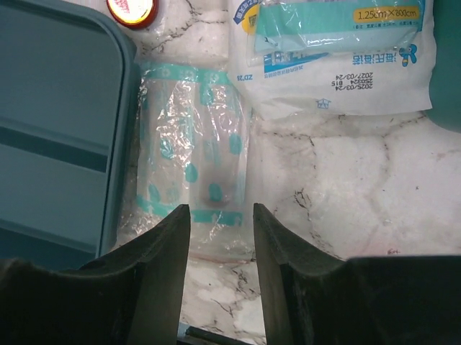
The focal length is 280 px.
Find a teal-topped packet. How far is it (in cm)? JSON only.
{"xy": [290, 25], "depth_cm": 12.8}
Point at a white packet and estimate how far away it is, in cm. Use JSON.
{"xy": [372, 83], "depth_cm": 13.3}
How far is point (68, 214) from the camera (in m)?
0.19
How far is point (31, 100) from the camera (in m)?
0.17
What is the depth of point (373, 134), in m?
0.16
